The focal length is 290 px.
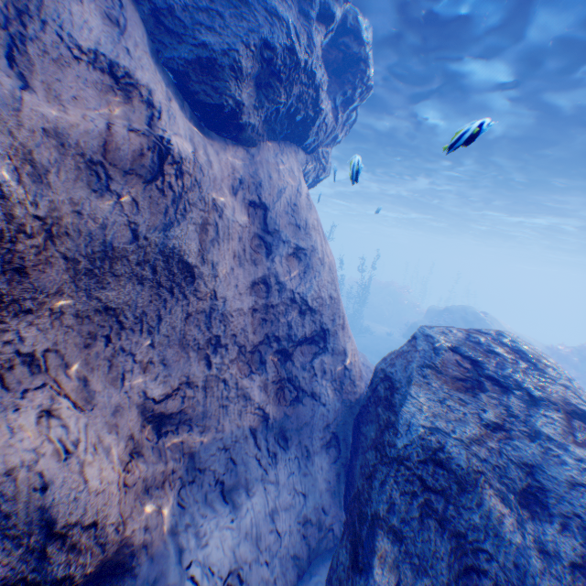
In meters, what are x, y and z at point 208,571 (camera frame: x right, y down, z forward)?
(-1.02, 3.37, 3.54)

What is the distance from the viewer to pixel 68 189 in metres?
3.05

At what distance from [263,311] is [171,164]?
278 centimetres

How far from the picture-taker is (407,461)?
3.66 m

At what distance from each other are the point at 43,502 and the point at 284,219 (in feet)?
18.0

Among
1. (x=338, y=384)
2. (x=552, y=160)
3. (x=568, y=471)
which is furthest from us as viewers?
(x=552, y=160)

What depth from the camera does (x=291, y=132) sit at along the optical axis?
6.71 metres

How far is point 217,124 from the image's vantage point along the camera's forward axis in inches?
203

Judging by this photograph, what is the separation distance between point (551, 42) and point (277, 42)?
7.54m

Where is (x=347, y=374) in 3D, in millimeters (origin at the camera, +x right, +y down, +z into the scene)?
(1198, 1783, 6445)

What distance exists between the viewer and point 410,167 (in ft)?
60.9

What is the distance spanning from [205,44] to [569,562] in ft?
26.2

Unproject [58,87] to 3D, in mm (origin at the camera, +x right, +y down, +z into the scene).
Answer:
(-2486, -2176, 3102)

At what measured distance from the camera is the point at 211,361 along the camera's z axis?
15.2 feet

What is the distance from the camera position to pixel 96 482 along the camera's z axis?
274cm

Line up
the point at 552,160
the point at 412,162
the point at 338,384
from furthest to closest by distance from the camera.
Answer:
the point at 412,162
the point at 552,160
the point at 338,384

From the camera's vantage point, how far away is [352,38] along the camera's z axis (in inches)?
262

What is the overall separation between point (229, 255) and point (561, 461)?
5.60 m

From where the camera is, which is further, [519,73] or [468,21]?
[519,73]

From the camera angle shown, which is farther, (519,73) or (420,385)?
(519,73)

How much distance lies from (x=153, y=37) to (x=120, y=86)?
1318 mm

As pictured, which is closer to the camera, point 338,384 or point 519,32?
point 338,384

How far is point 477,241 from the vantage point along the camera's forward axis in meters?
44.0
